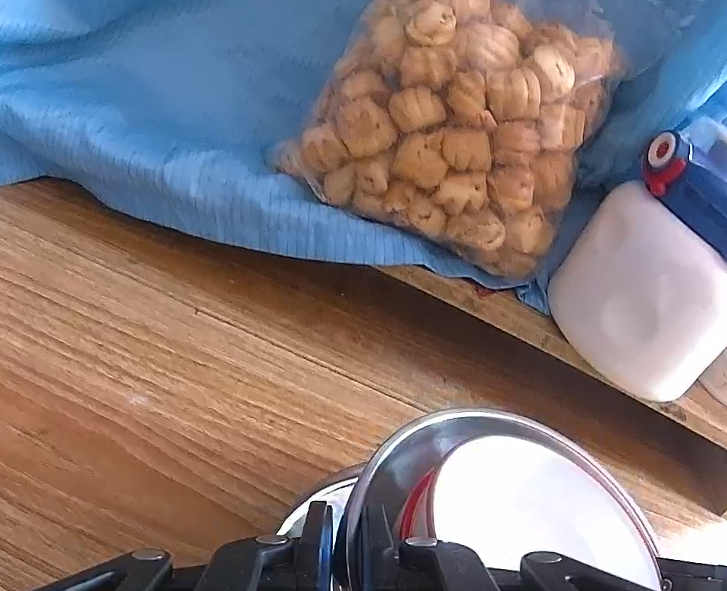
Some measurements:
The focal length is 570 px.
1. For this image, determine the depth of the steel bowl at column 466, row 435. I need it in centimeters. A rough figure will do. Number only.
17
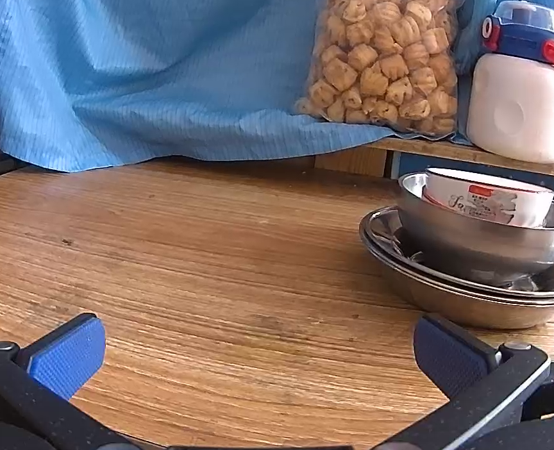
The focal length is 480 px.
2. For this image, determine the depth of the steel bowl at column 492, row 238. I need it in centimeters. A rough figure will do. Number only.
25
